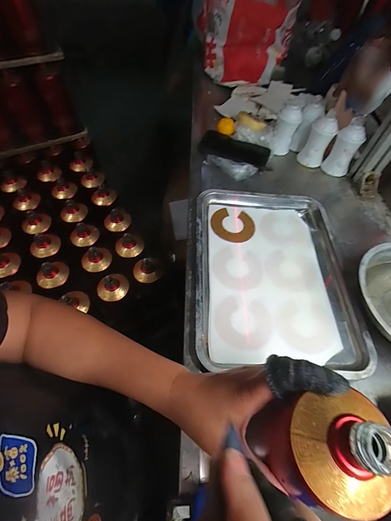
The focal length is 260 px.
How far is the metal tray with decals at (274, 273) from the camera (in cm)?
44.1
